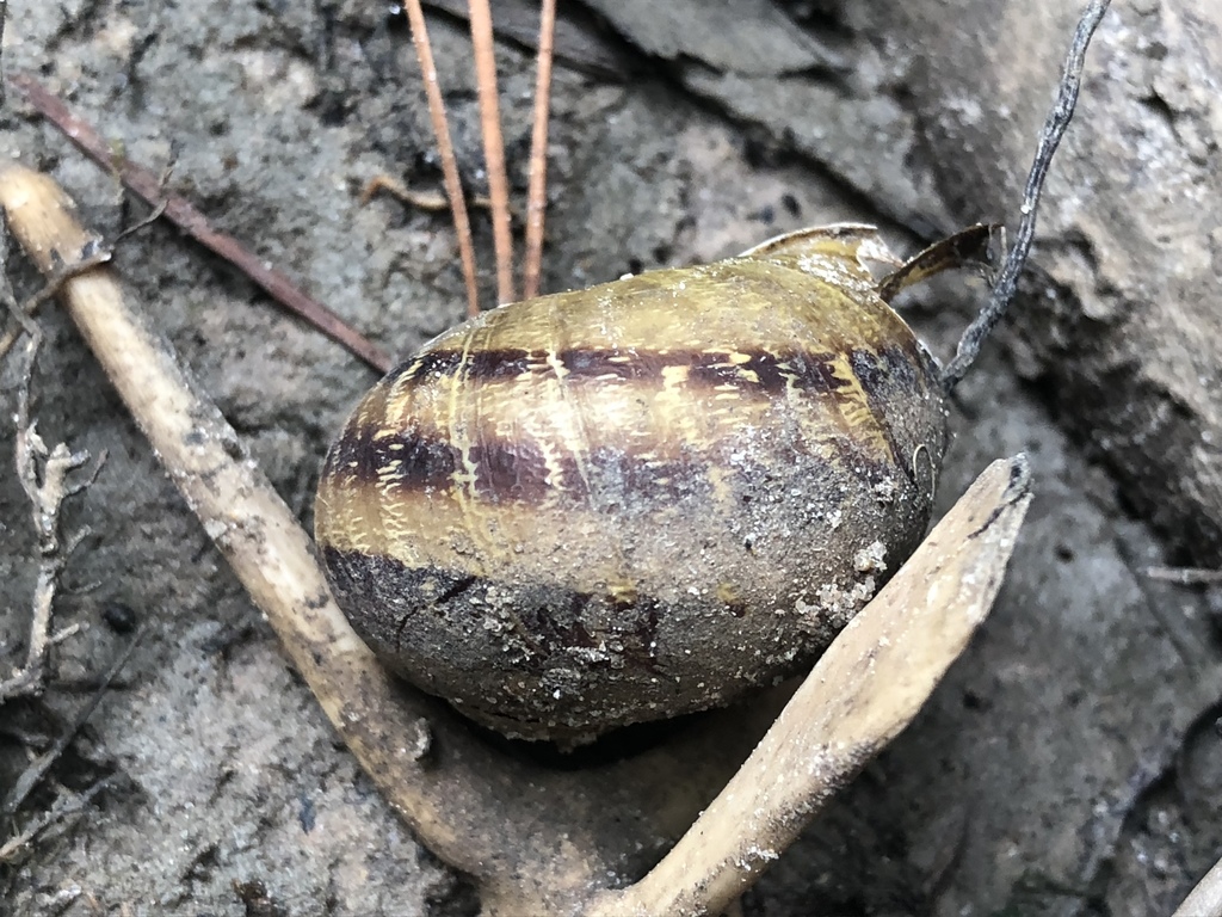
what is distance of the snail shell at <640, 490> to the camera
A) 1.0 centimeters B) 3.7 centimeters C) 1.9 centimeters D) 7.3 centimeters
D) 7.3 centimeters
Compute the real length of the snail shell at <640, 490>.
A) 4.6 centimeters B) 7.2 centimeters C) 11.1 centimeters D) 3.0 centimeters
D) 3.0 centimeters
